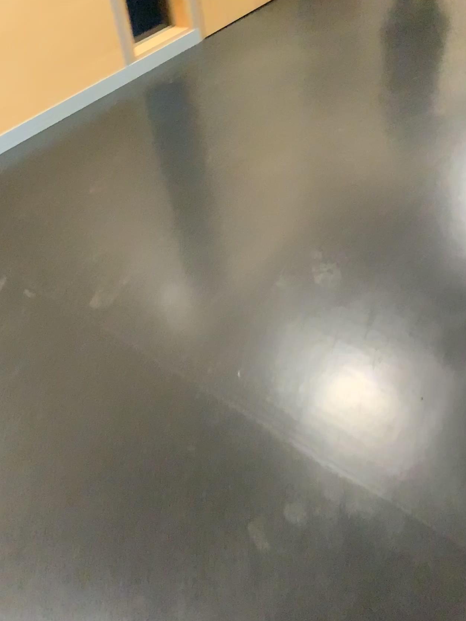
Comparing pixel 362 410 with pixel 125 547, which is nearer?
pixel 125 547

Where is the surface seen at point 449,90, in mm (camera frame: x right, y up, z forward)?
(991, 1012, 2708)

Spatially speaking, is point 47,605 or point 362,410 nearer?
point 47,605

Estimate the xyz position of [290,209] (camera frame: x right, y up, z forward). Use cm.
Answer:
(21, 37, 217)

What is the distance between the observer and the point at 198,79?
3105 millimetres

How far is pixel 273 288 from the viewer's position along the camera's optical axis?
1886 mm

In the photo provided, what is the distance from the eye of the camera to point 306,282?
1888 mm

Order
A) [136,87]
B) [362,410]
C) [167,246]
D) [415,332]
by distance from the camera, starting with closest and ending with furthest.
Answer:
[362,410]
[415,332]
[167,246]
[136,87]

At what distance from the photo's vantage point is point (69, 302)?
1.94m

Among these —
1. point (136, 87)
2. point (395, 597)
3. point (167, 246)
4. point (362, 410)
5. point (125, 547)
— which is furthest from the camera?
point (136, 87)

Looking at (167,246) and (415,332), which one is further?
(167,246)

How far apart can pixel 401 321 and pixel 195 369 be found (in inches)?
24.1

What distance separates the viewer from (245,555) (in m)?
1.30

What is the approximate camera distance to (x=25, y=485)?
58.1 inches

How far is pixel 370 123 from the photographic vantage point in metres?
2.57

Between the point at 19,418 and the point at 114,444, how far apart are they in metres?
0.30

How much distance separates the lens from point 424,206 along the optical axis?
6.91 feet

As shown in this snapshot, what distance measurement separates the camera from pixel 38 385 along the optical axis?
170cm

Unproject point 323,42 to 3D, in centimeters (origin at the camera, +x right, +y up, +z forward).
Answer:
(51, 150, 328)

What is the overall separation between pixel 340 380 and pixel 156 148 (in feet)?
4.92

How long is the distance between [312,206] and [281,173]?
26cm

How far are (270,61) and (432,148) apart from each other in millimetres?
1209

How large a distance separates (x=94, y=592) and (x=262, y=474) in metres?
0.45
